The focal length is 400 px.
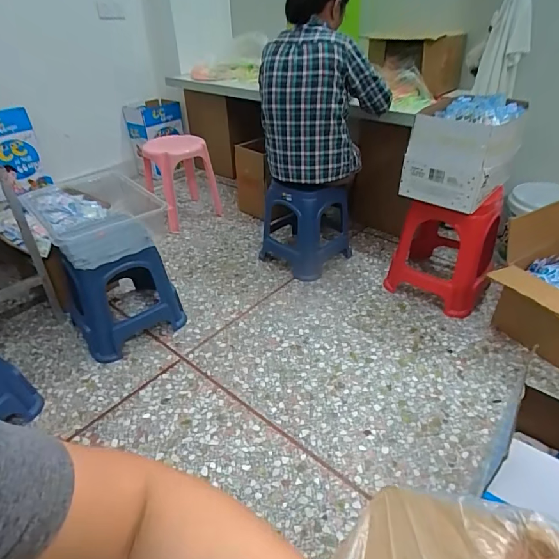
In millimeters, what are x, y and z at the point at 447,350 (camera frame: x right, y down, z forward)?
(619, 263, 1468)

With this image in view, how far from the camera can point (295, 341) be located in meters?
1.520

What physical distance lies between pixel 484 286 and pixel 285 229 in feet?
3.318

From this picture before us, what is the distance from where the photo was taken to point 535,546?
33.5 centimetres

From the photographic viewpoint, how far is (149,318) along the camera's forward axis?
1.543 m

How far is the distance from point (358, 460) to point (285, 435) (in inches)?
8.76

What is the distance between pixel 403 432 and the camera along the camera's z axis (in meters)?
1.200

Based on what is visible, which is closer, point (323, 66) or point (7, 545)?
point (7, 545)

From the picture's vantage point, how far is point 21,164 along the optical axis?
230.5cm

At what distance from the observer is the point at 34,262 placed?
148.4cm

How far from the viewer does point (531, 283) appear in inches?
51.40

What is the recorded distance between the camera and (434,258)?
1.954m

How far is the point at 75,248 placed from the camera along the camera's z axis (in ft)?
4.152

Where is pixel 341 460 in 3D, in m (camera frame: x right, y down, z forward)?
(0.176, 0.515, 1.135)

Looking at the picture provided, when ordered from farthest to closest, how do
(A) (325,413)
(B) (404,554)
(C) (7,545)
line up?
(A) (325,413) > (B) (404,554) > (C) (7,545)

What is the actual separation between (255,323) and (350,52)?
1.085 metres

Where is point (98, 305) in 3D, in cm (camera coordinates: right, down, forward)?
(-69.9, 10.0, 154.1)

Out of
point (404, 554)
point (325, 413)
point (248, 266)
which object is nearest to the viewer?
point (404, 554)

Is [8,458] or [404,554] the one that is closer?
[8,458]

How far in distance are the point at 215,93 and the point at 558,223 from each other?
1.977 meters

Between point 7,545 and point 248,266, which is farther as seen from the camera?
point 248,266

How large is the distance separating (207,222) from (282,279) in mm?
735

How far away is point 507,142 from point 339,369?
0.899 meters
